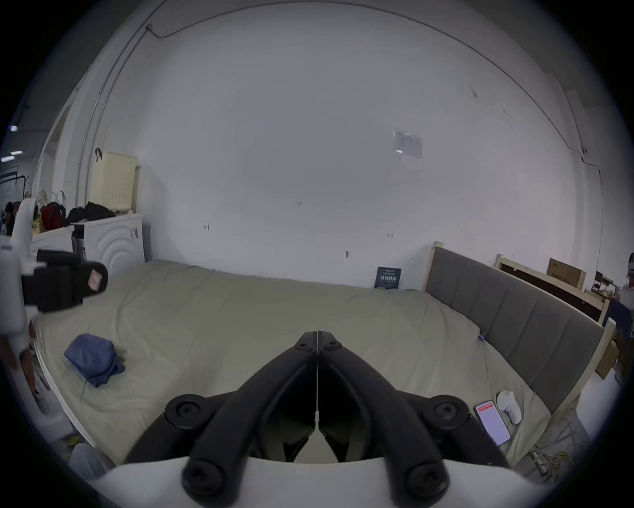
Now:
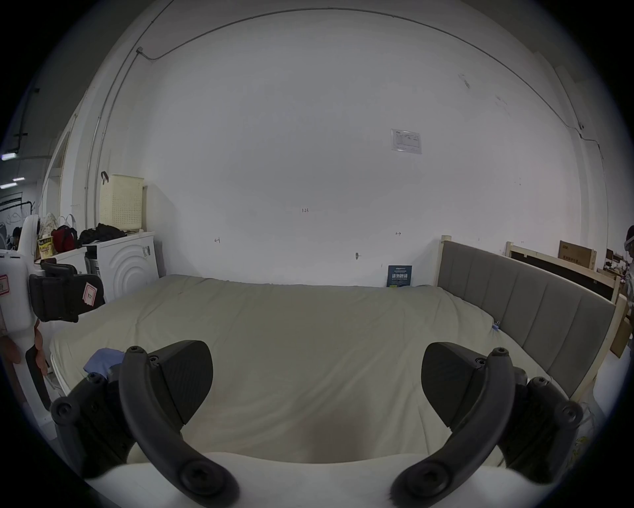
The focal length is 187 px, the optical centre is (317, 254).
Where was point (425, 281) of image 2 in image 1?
[413, 285]
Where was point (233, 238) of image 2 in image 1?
[223, 226]
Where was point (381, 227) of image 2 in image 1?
[373, 227]
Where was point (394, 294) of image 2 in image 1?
[382, 296]
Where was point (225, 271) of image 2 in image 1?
[212, 260]
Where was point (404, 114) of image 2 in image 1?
[408, 117]
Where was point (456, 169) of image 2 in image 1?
[454, 177]
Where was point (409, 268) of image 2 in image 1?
[398, 271]
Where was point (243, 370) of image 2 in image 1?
[224, 365]
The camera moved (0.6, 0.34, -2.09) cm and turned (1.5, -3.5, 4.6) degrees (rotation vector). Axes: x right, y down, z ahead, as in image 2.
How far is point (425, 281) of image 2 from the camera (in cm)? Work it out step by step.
Same point in image 1: (413, 285)
Lens distortion: too large to triangulate
Depth ~ 120.6 cm
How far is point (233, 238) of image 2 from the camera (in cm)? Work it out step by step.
Same point in image 1: (223, 226)
Lens distortion: too large to triangulate
Depth ~ 121.8 cm
